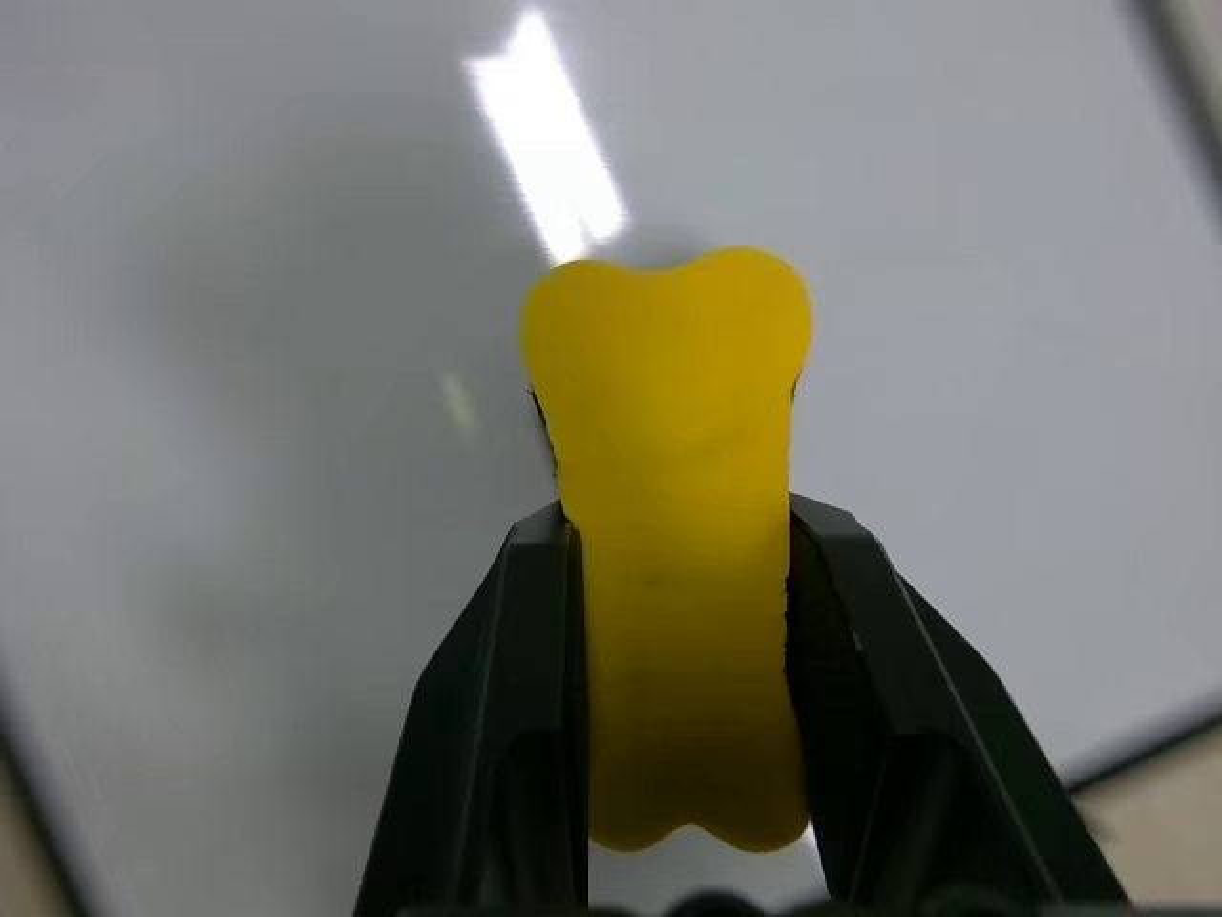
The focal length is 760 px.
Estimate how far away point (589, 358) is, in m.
0.085
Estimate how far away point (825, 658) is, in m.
0.071
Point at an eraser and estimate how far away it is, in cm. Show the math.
Pixel: (674, 554)
Edges: (667, 270), (667, 833)
Span in the image = 833 - 270 = 563 px
True span ≈ 6.4 cm
Depth = focal length · true span / span in the image = 760 · 6.4 / 563 = 8.6 cm
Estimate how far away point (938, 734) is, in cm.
6.1
